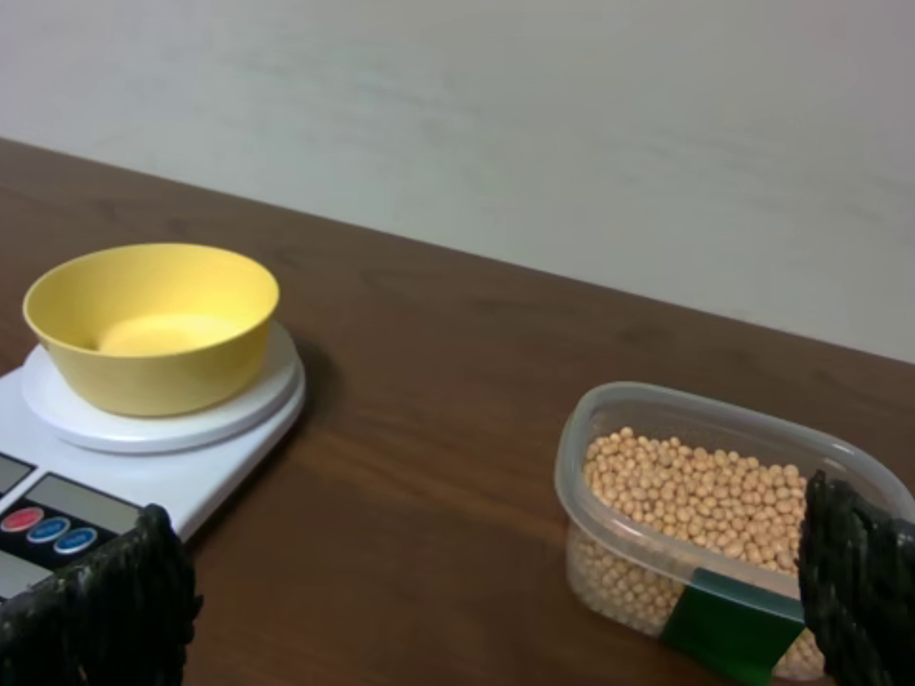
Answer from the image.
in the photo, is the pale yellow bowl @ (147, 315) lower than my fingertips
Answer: No.
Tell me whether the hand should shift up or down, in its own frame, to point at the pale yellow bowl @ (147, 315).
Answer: In the gripper frame, the vertical direction toward the pale yellow bowl @ (147, 315) is down.
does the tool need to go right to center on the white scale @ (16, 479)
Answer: no
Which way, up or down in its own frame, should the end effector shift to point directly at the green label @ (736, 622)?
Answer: To aim directly at the green label @ (736, 622), the end effector must shift, in its own frame, down.
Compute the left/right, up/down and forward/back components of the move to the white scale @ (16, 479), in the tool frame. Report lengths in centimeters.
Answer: Measured from the fingertips in the tool frame, the white scale @ (16, 479) lies 21.2 centimeters to the left, 10.4 centimeters down and 15.6 centimeters forward.
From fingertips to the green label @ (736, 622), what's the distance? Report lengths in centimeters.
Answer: The fingertips are 18.8 centimeters from the green label @ (736, 622).
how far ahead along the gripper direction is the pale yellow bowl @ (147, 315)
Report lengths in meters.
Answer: Approx. 0.263 meters.
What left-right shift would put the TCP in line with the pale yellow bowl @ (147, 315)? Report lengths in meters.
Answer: Around 0.194 meters to the left.
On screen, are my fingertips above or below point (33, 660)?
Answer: In the picture, the fingertips are above point (33, 660).
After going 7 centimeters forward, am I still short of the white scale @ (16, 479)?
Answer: yes
